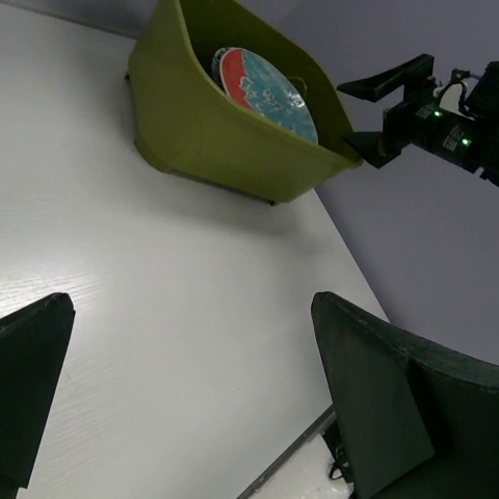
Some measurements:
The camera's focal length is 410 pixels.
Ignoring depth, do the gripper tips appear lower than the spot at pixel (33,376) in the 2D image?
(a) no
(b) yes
(a) no
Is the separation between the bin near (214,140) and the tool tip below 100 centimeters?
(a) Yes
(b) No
(a) Yes
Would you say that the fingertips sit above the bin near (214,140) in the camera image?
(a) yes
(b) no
(b) no
